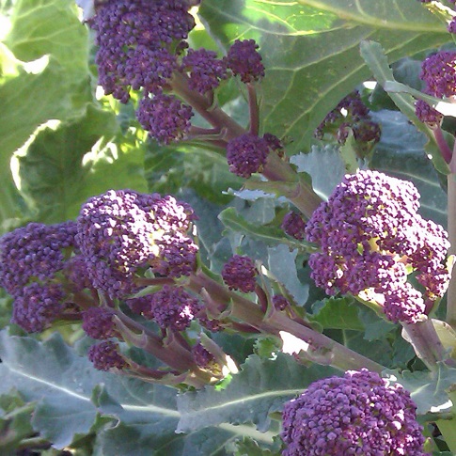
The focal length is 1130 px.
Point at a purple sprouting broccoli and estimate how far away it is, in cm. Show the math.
Position in the image: (379, 245)
Edge pixels: (332, 195), (432, 306)
Size in the image = √((432 - 332)² + (306 - 195)²) = 149 px
Real size ≈ 5.4 cm
Depth = focal length · real size / size in the image = 1130 · 5.4 / 149 = 41.0 cm
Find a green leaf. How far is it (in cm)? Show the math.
Position in the image: (249, 393)
Edge pixels: (180, 421), (328, 367)
Size in the image = √((328 - 180)² + (421 - 367)²) = 158 px
Real size ≈ 6.4 cm
Depth = focal length · real size / size in the image = 1130 · 6.4 / 158 = 45.8 cm
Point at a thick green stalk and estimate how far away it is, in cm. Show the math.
Position in the image: (279, 324)
Edge pixels: (189, 279), (379, 371)
Size in the image = √((379 - 189)² + (371 - 279)²) = 211 px
Real size ≈ 8.5 cm
Depth = focal length · real size / size in the image = 1130 · 8.5 / 211 = 45.5 cm
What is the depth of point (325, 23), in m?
0.56
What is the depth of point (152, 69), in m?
0.46
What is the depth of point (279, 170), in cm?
49.4
